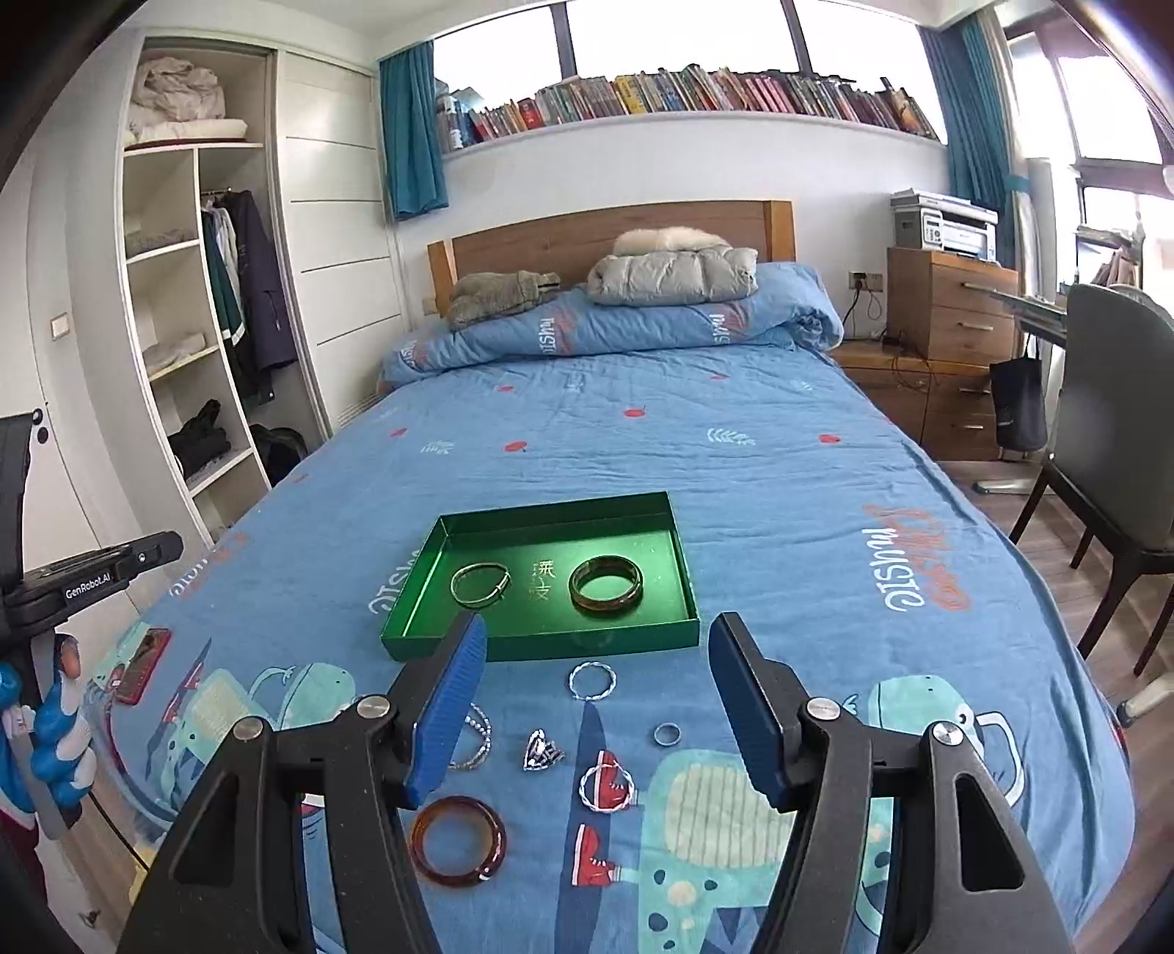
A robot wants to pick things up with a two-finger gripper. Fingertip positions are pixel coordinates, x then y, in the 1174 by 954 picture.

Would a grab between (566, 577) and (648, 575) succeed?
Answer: Yes

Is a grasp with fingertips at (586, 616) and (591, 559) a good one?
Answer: Yes

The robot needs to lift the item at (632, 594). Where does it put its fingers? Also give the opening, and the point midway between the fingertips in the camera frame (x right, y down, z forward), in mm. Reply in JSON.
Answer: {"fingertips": [[563, 592], [649, 578]], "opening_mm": 90, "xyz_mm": [9, 87, 461]}

